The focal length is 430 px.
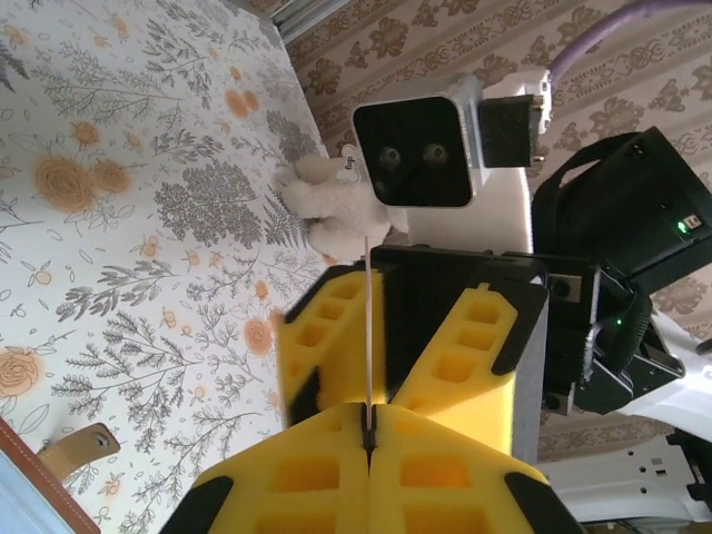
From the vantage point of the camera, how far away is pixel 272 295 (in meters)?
0.497

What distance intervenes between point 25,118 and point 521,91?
1.144 feet

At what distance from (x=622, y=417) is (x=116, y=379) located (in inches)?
27.17

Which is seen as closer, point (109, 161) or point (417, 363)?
point (417, 363)

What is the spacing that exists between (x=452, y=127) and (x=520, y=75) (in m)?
0.033

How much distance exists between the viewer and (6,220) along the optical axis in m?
0.282

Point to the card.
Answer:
(367, 323)

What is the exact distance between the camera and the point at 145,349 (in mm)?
339

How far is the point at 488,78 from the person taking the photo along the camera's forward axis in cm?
68.6

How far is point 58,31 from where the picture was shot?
36.2cm

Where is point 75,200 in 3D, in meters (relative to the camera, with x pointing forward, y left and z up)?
(0.328, 0.217, 0.051)

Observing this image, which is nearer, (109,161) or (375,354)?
(375,354)

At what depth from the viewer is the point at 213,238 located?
44.3 cm

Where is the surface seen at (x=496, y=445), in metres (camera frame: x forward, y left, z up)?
(0.110, -0.035, -0.045)

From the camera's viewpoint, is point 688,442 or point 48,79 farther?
point 688,442

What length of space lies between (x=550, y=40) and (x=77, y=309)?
695mm

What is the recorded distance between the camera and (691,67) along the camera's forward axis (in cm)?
58.7

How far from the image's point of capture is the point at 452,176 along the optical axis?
0.152m
